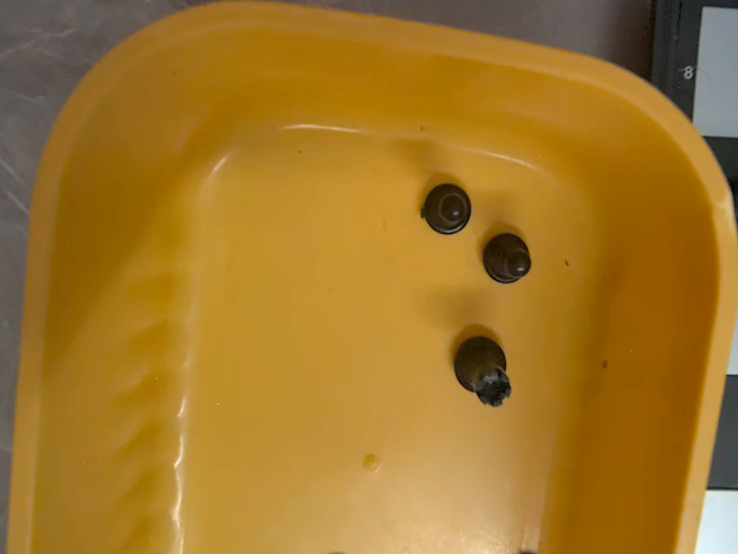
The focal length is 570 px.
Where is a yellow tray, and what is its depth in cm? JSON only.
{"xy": [253, 426], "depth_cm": 19.5}
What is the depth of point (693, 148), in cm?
13.1
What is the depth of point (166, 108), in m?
0.14
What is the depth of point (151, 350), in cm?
17.7
